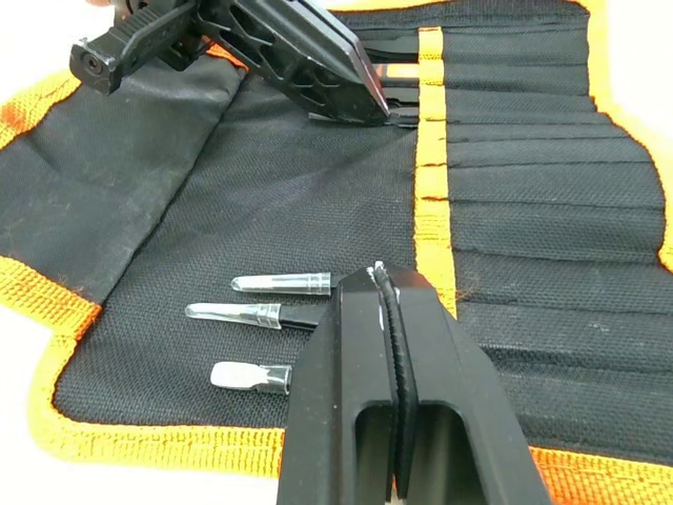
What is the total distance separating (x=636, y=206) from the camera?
4.69 inches

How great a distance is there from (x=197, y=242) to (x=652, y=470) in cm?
12.6

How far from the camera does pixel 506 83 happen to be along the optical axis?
0.170 m

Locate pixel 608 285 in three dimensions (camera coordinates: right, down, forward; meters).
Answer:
(0.071, 0.010, 0.108)

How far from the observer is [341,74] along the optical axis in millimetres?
147

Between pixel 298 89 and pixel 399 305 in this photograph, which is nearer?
pixel 399 305

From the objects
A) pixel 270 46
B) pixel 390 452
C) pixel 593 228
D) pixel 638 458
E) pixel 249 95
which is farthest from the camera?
pixel 249 95

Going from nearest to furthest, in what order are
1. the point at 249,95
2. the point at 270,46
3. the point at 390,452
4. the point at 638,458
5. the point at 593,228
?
1. the point at 390,452
2. the point at 638,458
3. the point at 593,228
4. the point at 270,46
5. the point at 249,95

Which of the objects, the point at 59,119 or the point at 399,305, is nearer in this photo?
the point at 399,305

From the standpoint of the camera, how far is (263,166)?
15.3 centimetres

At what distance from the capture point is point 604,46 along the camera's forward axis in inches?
7.11

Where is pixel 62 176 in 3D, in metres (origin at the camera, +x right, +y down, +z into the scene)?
(-0.099, -0.026, 0.148)

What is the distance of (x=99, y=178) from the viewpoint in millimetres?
148

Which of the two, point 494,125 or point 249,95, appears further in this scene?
point 249,95

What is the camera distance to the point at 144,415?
98 millimetres

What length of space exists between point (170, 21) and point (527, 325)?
0.480ft

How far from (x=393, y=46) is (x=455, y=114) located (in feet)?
0.188

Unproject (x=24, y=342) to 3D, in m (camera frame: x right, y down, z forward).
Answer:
(-0.084, 0.025, 0.111)

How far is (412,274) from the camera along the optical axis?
0.093 metres

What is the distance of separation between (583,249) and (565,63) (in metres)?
0.104

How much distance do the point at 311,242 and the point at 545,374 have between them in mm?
70

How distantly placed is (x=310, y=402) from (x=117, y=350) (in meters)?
0.073

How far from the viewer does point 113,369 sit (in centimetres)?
10.5
